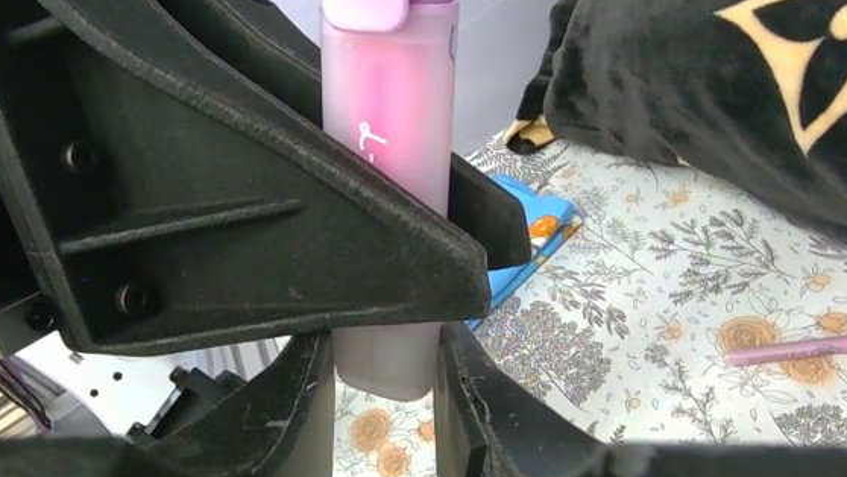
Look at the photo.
The pale pink translucent pen barrel at (x=387, y=104) appears at a camera distance of 0.108 m.
